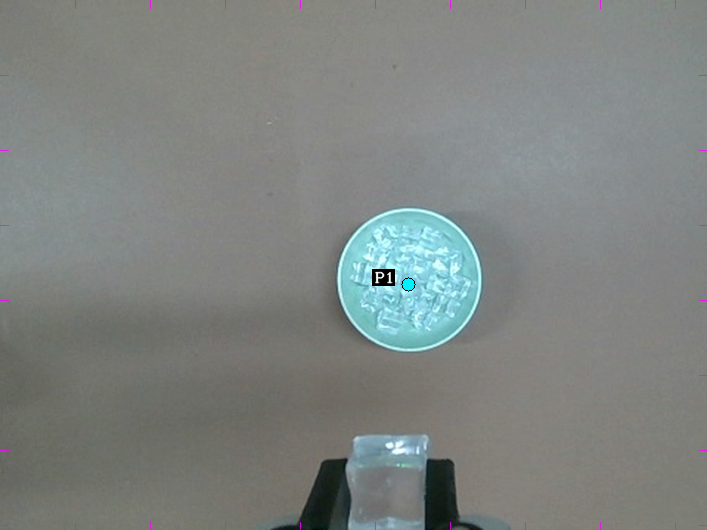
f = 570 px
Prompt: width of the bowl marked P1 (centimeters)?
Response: 13.7 centimeters.

